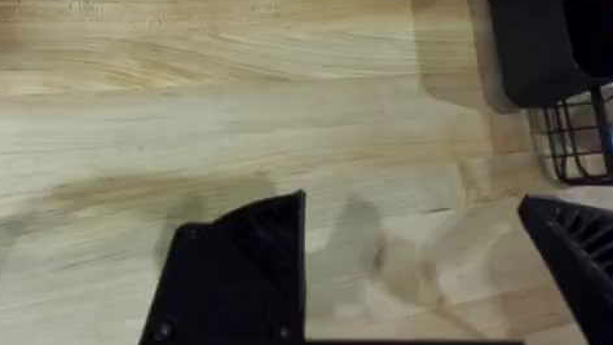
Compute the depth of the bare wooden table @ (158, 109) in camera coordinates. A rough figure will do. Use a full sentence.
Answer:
Looking through the camera, the bare wooden table @ (158, 109) is about 397 mm away.
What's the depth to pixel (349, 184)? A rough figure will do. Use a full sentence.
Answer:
From the lens, pixel (349, 184) is about 437 mm away.
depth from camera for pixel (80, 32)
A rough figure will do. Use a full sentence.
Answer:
The camera sees pixel (80, 32) at a depth of 390 mm.
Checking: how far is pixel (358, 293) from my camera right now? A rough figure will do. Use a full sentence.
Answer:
The distance from the camera to pixel (358, 293) comes out to 422 mm.
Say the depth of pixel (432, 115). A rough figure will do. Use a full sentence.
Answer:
Along the camera's viewing axis, pixel (432, 115) is 474 mm out.
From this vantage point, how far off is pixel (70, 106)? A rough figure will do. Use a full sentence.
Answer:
Looking through the camera, pixel (70, 106) is about 377 mm away.
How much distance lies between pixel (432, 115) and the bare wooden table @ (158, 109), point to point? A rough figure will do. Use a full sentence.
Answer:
The vector from pixel (432, 115) to the bare wooden table @ (158, 109) has a length of 263 mm.
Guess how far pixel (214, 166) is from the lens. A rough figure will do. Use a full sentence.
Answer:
The depth of pixel (214, 166) is 402 mm.
